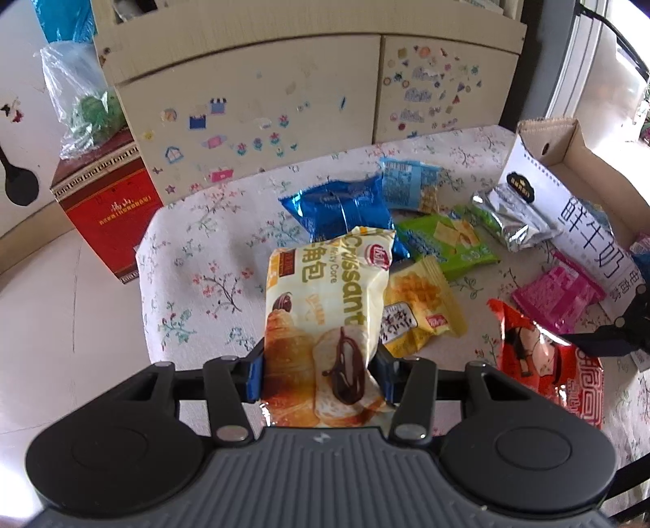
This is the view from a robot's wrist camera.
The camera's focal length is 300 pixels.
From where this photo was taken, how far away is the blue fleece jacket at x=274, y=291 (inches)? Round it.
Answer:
not in this picture
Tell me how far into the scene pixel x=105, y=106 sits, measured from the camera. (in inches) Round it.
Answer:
13
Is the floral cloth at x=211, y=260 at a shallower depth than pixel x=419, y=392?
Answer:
no
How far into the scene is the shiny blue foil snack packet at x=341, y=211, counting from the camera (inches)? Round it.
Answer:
8
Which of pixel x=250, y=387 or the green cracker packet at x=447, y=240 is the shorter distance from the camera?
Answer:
pixel x=250, y=387
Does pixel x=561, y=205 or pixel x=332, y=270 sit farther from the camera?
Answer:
pixel x=561, y=205
